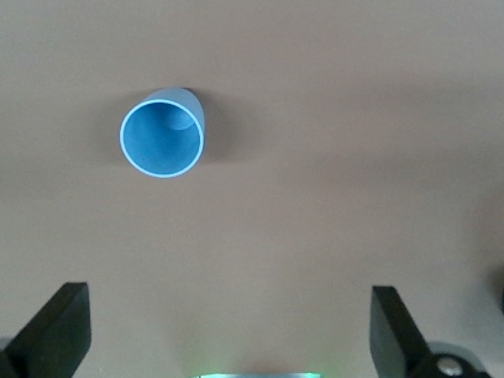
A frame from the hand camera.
### Side of the blue cup at [162, 132] with respect to the end effector: left or right? Use a full sentence.
In the photo, the blue cup at [162, 132] is found to the left of the gripper.

### From the tips of the fingers, how far forward along the approach axis is the blue cup at [162, 132]? Use a full sentence.
Along where the gripper points, the separation between its tips and the blue cup at [162, 132] is 0.380 metres.

### In the gripper's own frame, where vertically is the blue cup at [162, 132] compared with the gripper's line of pointing? Use a full sentence.
To line the gripper up with the blue cup at [162, 132] in its own frame, it must move 0.005 metres up.

